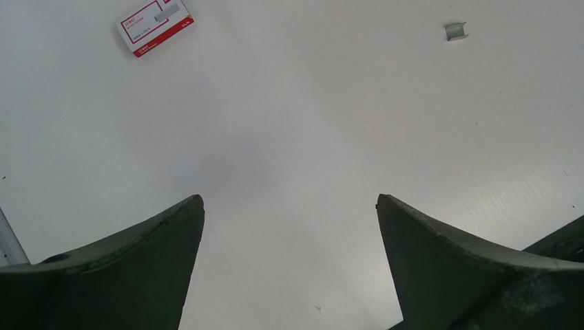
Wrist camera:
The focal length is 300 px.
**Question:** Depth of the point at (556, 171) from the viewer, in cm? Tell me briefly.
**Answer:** Measured from the camera, the point at (556, 171) is 27.3 cm away.

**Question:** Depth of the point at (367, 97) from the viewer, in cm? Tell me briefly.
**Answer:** Measured from the camera, the point at (367, 97) is 28.7 cm away.

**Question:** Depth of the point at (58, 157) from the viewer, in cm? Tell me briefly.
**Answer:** Measured from the camera, the point at (58, 157) is 30.5 cm away.

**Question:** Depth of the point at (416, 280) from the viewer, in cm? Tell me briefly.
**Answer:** Measured from the camera, the point at (416, 280) is 10.3 cm away.

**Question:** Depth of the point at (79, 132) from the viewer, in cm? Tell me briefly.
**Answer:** Measured from the camera, the point at (79, 132) is 30.5 cm away.

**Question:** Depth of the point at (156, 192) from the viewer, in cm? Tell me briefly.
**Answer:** Measured from the camera, the point at (156, 192) is 29.8 cm away.

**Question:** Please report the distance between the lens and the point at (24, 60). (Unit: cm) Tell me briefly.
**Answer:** Looking through the camera, the point at (24, 60) is about 31.1 cm away.

